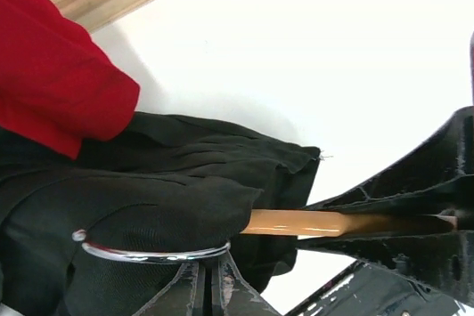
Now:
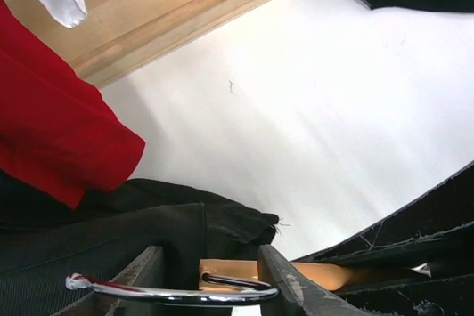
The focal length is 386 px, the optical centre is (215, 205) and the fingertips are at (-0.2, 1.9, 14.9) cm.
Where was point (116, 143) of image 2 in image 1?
[110, 89]
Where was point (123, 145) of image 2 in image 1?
[118, 91]
